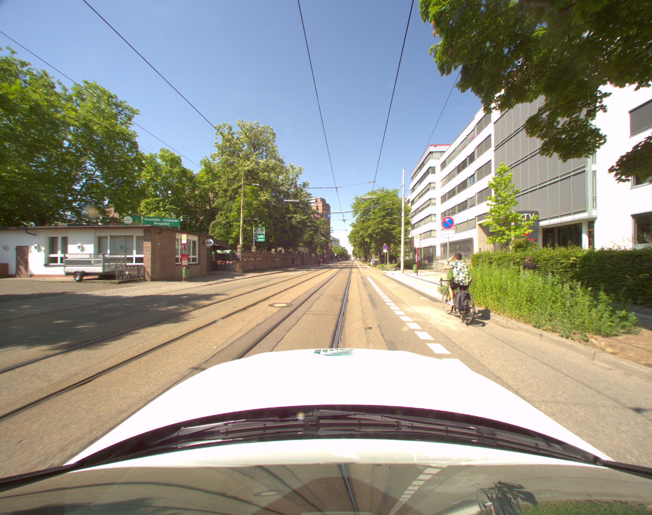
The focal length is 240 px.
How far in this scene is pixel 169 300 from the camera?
877 cm

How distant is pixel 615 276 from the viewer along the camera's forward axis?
805 centimetres

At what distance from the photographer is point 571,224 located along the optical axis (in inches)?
777

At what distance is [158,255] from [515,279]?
18571 mm

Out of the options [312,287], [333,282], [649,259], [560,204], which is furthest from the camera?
[560,204]

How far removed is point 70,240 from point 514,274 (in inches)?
938

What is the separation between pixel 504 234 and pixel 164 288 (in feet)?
68.3

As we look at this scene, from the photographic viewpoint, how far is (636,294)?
24.6ft

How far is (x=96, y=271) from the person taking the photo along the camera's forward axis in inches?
539

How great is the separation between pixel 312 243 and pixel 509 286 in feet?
215

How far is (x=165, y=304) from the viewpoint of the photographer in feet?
25.5

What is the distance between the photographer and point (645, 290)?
724 centimetres

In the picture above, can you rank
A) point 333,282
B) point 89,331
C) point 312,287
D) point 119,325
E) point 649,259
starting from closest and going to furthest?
point 89,331, point 119,325, point 649,259, point 312,287, point 333,282

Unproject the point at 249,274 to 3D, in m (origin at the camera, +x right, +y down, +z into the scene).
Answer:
(-7.48, 1.67, 22.64)

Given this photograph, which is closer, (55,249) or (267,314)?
(267,314)

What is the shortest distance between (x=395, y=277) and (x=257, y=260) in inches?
652

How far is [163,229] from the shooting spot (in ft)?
52.7

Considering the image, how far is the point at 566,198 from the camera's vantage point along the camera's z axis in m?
18.3

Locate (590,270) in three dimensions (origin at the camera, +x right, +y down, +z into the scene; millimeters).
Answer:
(9583, 515, 8995)

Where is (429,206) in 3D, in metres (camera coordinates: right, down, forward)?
(19.48, -9.68, 48.24)

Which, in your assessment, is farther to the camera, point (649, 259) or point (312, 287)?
point (312, 287)

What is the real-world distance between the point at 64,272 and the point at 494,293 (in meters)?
23.6

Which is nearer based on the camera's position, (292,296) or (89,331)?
(89,331)
